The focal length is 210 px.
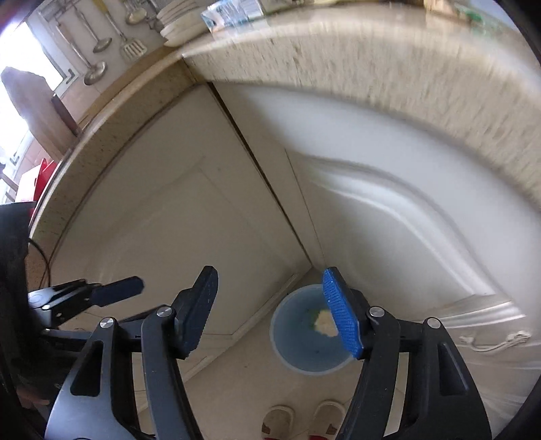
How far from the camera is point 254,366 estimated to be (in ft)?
2.12

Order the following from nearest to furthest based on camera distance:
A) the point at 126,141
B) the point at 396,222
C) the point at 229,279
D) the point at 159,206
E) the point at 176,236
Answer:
the point at 396,222 → the point at 126,141 → the point at 159,206 → the point at 176,236 → the point at 229,279

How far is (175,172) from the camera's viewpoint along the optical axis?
0.23 metres

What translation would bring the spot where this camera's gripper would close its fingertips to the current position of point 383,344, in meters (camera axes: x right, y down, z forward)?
(0.037, 0.006, -0.076)

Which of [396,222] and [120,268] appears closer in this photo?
[396,222]

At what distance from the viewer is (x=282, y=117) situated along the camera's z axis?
137mm

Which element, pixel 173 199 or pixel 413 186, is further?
pixel 173 199

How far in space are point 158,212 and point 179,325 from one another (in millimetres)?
211

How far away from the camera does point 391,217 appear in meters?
0.13

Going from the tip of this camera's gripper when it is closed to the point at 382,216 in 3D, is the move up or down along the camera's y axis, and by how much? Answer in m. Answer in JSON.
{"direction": "up", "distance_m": 0.038}

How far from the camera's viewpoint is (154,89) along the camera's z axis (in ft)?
0.49

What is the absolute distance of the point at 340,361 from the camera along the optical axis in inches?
15.98

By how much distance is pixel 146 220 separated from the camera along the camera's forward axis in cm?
23.5

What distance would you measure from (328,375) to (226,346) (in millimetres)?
393

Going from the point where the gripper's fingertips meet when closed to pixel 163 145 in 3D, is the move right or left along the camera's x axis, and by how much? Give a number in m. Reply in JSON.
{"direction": "left", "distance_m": 0.117}

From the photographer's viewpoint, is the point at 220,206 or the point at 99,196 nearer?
the point at 99,196

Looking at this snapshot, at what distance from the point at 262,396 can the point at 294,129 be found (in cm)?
84.6

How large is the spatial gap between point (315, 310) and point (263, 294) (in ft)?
0.60

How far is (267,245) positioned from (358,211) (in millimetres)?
302

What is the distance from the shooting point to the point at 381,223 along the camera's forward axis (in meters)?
0.15

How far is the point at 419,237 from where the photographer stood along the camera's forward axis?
11.6cm

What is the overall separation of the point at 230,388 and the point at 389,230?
2.781 ft

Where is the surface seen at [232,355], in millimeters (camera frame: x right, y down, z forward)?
(-149, 538, 686)

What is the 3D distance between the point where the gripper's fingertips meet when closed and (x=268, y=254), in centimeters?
35.4

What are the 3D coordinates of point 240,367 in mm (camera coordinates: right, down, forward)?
(-113, 574, 654)

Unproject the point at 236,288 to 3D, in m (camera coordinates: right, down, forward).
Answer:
(-0.081, 0.168, 0.477)

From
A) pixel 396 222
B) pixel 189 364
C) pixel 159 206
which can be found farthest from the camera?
pixel 189 364
